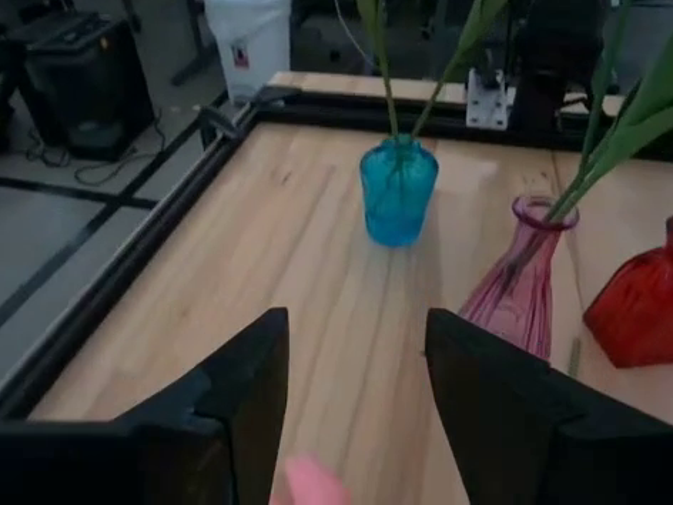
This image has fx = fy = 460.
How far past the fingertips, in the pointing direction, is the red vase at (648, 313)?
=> 18.5 centimetres
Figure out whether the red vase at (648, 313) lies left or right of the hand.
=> right
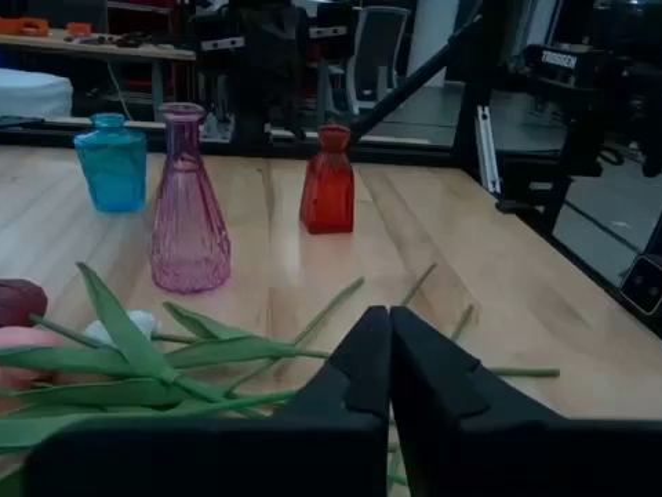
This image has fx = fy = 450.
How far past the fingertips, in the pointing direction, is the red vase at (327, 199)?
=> 37.8 centimetres
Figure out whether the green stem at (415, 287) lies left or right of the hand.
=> right
